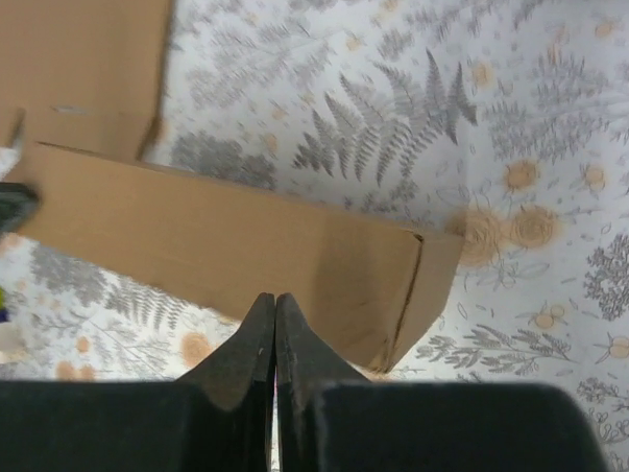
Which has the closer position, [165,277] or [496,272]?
[165,277]

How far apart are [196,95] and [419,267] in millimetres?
342

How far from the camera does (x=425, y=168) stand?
14.43 inches

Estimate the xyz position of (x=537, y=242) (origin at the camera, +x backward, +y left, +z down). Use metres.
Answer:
(-0.337, -0.160, 0.005)

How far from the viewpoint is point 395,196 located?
0.38m

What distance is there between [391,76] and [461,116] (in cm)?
6.6

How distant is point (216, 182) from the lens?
22.9cm

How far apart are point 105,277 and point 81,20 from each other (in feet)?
0.99

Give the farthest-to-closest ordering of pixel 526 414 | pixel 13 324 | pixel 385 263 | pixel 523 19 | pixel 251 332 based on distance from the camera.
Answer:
1. pixel 13 324
2. pixel 523 19
3. pixel 385 263
4. pixel 251 332
5. pixel 526 414

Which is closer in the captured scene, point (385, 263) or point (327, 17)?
point (385, 263)

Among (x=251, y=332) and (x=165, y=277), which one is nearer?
(x=251, y=332)

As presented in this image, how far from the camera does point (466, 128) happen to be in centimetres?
35.4

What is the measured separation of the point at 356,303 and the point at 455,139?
21.7cm

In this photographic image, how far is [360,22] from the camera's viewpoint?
0.39 meters

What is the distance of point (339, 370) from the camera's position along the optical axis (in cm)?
8.5

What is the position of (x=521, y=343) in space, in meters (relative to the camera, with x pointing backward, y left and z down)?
(-0.342, -0.151, 0.079)

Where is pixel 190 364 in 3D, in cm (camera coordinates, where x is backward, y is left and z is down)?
(-46.2, 13.1, 13.5)

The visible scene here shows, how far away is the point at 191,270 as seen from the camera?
21.4 centimetres

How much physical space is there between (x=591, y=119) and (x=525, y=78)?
5.3 cm

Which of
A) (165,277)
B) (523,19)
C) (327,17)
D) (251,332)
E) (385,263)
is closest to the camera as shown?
(251,332)

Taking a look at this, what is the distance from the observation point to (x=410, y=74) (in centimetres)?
37.0

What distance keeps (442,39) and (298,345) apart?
333 millimetres

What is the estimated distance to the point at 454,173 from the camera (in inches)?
14.10
